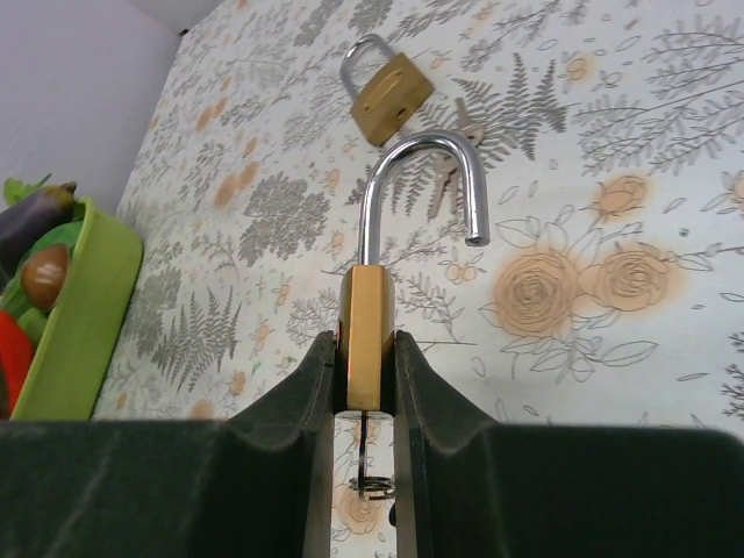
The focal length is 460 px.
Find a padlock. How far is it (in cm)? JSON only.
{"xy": [399, 87], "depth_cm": 30.5}
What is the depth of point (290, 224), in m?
0.37
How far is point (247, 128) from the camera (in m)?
0.49
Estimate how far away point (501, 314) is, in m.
0.22
